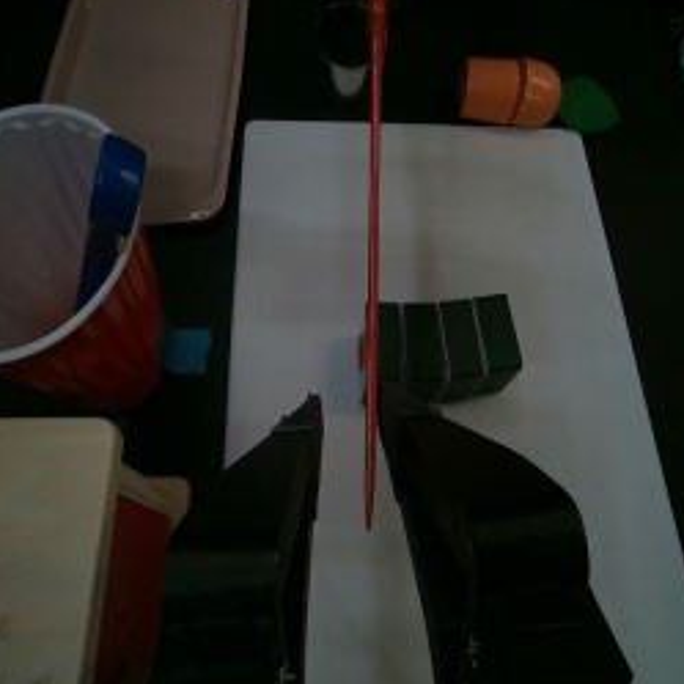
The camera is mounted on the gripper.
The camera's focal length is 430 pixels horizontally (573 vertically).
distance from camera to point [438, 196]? 0.331m
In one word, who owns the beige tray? Unknown; the photo can't show that.
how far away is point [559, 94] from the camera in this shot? 0.338m
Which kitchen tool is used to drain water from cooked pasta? A colander
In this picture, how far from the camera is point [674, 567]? 0.251m
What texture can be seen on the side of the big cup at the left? Vertical ridges
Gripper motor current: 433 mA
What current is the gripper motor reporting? 433 mA
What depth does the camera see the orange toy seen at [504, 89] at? 0.336m
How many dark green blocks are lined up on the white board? There are four dark green blocks in the row.
